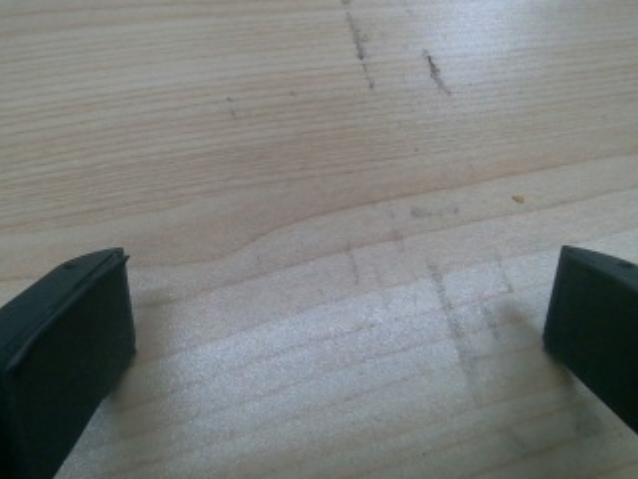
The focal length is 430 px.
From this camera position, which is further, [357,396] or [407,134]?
[407,134]

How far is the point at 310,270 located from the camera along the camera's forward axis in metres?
0.105

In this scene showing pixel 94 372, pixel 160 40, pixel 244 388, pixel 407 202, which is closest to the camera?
pixel 94 372

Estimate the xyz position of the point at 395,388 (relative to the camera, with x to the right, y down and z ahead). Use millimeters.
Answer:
(16, 32, 94)

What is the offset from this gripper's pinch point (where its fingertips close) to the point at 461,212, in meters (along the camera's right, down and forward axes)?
(0.034, -0.014, 0.001)

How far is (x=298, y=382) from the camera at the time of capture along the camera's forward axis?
9.3 cm

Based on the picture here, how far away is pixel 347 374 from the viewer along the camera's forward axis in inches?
3.72

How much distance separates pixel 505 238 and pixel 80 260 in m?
0.097

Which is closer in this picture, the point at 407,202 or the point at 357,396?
the point at 357,396

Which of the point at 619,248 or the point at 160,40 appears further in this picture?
the point at 160,40

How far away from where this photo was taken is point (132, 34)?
14.0 cm

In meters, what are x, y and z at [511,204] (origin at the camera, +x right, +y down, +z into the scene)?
(0.050, -0.009, 0.116)

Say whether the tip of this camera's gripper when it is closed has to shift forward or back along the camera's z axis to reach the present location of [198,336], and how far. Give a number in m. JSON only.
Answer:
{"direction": "back", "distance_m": 0.017}

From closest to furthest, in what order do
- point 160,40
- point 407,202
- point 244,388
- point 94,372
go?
point 94,372 → point 244,388 → point 407,202 → point 160,40

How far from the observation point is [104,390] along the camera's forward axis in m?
0.073

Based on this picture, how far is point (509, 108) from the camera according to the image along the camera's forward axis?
131 mm

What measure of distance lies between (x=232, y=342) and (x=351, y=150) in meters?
0.061

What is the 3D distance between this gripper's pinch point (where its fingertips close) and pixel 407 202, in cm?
2.6

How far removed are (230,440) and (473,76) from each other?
0.123 m

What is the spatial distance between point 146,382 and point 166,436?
0.040 feet

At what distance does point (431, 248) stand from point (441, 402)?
3.6 centimetres

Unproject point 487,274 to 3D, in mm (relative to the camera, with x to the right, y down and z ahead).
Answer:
(41, 8, 107)

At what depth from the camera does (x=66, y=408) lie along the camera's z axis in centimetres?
6.3

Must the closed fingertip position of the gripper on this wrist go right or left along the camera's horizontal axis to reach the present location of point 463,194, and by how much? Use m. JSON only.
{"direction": "right", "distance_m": 0.035}

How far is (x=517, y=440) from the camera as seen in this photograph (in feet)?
0.296

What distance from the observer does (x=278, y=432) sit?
88 millimetres

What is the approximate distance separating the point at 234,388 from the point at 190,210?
0.046 metres
